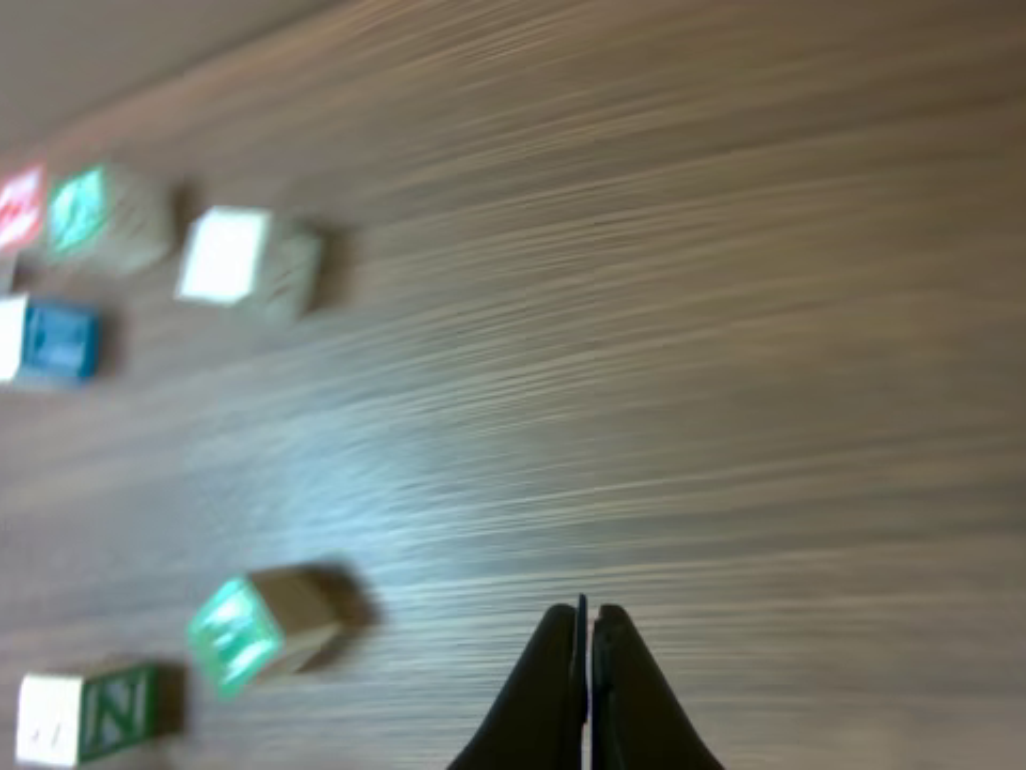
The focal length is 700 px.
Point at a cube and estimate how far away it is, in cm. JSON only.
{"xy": [263, 627], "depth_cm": 21.8}
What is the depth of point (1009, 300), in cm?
19.2
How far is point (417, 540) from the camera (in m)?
0.238
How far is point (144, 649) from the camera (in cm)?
26.8
